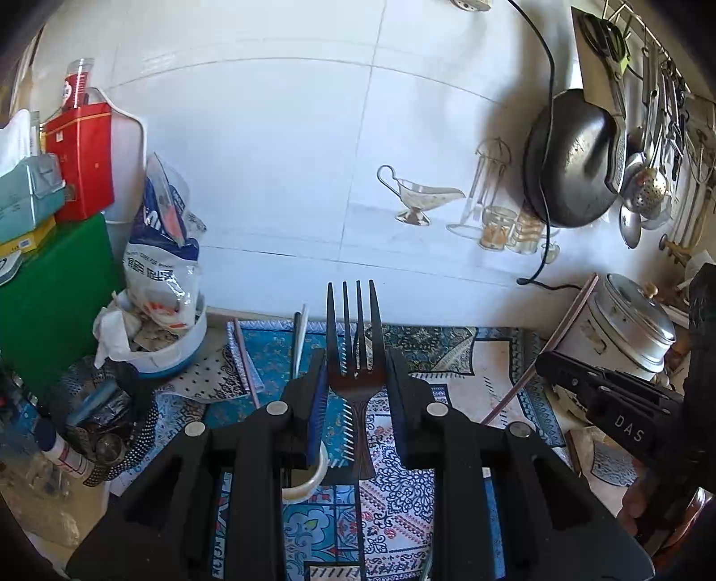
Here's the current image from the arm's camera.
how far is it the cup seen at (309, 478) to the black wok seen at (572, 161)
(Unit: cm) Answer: approx. 49 cm
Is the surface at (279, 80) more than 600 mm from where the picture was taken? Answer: nope
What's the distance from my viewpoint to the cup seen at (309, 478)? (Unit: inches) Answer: approx. 9 in
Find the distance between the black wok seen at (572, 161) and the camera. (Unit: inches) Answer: approx. 10 in
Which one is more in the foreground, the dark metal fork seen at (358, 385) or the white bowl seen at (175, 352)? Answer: the dark metal fork
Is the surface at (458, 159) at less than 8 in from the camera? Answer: nope
